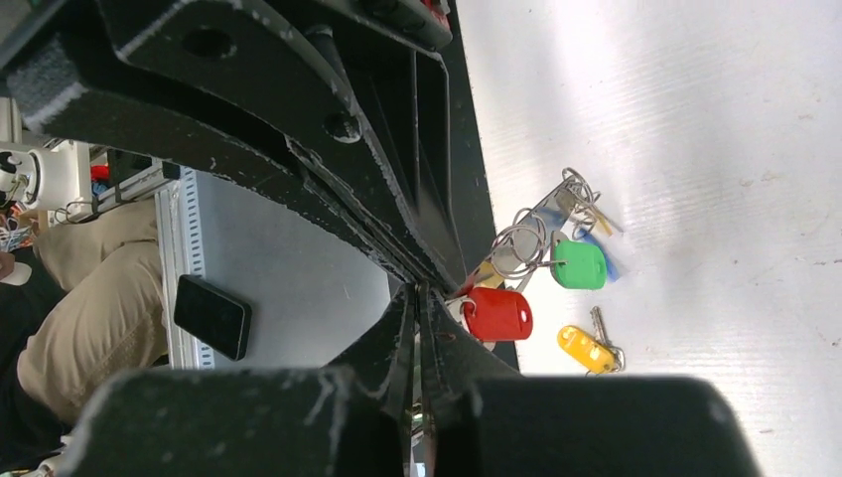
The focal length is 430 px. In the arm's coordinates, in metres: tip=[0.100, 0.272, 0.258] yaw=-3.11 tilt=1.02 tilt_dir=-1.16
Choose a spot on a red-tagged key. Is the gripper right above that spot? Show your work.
Red-tagged key: at (498, 313)
Going straight down, the gripper lands at: (573, 270)
Gap right in the picture ≈ 0.016 m, after correcting for the viewing angle (in raw pixels, the point is left of the landing spot)
Gap up in the picture ≈ -0.011 m
Picture right, in the arm's axes = (cos(yaw), sin(yaw)) = (cos(-3.11), sin(-3.11)) = (-1.000, -0.032)
Picture up, in the arm's axes = (-sin(yaw), cos(yaw)) = (0.032, -1.000)
Move = gap right × picture right + gap up × picture up = 0.016 × (-1.000, -0.032) + (-0.011) × (0.032, -1.000) = (-0.016, 0.010) m
Goal = tip + move = (0.100, 0.272) + (-0.016, 0.010) = (0.084, 0.282) m
Distance to move = √((-0.016)² + 0.010²) = 0.019 m
Lined up (within 0.02 m)? 0.019 < 0.02, so yes
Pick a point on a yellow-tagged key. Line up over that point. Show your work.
Yellow-tagged key: at (580, 345)
Going straight down, the gripper lands at: (573, 270)
Gap right in the picture ≈ 0.005 m
Gap up in the picture ≈ -0.061 m
Picture right, in the arm's axes = (cos(yaw), sin(yaw)) = (cos(-3.11), sin(-3.11)) = (-1.000, -0.032)
Picture up, in the arm's axes = (-sin(yaw), cos(yaw)) = (0.032, -1.000)
Move = gap right × picture right + gap up × picture up = 0.005 × (-1.000, -0.032) + (-0.061) × (0.032, -1.000) = (-0.007, 0.061) m
Goal = tip + move = (0.100, 0.272) + (-0.007, 0.061) = (0.093, 0.333) m
Distance to move = √((-0.007)² + 0.061²) = 0.061 m
Lined up to begin with (within 0.02 m)? 0.061 ≥ 0.02, so no
